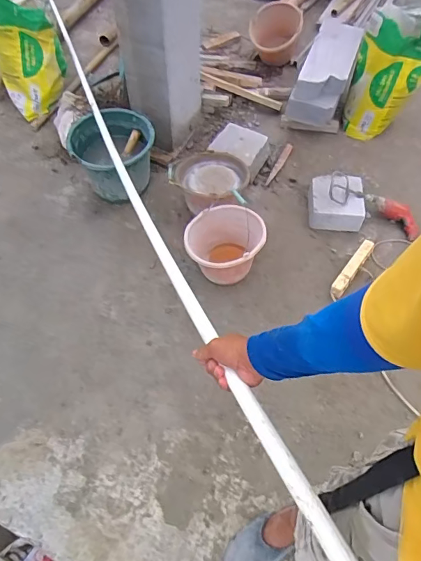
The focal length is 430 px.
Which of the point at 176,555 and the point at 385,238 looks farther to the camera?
the point at 385,238

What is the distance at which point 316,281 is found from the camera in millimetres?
1588

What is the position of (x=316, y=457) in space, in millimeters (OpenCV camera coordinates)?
(306, 514, 1241)

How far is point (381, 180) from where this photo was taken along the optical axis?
188.7 cm

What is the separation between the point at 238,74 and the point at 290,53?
0.330 metres

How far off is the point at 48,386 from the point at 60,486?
1.045 feet

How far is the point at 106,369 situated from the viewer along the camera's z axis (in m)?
1.440

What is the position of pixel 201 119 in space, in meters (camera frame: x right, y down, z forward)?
(-0.045, -0.774, 2.056)

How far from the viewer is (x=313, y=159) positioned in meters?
1.958

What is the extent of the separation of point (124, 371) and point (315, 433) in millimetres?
640

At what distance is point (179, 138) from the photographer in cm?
197.6

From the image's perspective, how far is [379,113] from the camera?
1911mm

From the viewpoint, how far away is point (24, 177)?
1.951 meters

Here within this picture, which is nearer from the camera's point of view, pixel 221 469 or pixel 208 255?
pixel 221 469

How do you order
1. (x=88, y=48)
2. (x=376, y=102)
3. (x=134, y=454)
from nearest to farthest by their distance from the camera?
(x=134, y=454)
(x=376, y=102)
(x=88, y=48)

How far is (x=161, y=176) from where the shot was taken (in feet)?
6.326

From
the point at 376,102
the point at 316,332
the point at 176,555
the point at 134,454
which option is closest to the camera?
the point at 316,332

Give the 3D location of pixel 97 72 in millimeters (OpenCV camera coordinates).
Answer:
(-640, -1175, 2422)

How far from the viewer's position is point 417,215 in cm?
167.6

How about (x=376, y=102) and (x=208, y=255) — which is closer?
(x=208, y=255)

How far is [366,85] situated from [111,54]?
142.9 cm

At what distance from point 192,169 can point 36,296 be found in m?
0.769

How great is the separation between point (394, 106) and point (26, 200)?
166.4cm
